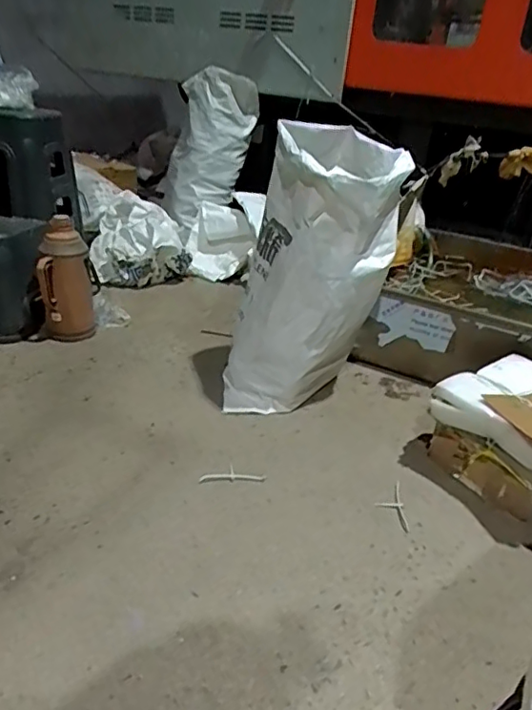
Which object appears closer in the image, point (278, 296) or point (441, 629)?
point (441, 629)

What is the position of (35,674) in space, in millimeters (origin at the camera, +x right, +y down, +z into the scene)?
(-357, 494, 884)

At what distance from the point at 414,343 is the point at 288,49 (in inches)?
54.96

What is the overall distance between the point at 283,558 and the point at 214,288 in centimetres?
142.5

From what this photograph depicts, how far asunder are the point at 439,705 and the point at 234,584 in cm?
39.5

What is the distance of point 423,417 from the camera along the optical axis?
5.403 feet

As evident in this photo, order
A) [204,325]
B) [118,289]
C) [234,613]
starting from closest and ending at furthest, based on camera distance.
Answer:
[234,613] < [204,325] < [118,289]

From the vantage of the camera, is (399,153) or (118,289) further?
(118,289)

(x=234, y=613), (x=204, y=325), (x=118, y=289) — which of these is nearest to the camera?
(x=234, y=613)

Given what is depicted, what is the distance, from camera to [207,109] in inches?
93.47

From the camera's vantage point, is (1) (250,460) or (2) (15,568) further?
(1) (250,460)

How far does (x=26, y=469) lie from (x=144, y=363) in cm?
53.7

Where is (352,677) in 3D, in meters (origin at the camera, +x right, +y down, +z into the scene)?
(0.139, 0.520, 0.921)

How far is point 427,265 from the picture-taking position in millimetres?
2387

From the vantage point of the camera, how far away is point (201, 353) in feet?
5.973

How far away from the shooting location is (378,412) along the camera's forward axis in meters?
1.634

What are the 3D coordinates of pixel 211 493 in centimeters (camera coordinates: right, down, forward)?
(-12.5, 31.5, 129.5)

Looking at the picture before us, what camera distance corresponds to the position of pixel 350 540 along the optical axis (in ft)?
3.911

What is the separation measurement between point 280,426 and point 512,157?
1.390m

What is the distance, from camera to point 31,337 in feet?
6.055

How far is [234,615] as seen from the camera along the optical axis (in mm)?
1007

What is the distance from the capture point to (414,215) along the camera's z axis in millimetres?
2403

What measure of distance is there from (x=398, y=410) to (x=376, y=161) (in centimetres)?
69.8
